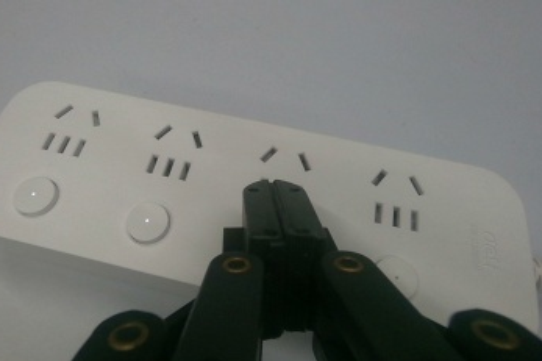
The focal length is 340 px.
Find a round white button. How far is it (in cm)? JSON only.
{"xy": [38, 191], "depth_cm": 11.9}
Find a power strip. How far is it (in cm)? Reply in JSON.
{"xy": [106, 175], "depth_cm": 12.4}
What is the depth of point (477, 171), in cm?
12.7
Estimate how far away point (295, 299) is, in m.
0.08
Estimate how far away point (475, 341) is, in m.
0.05
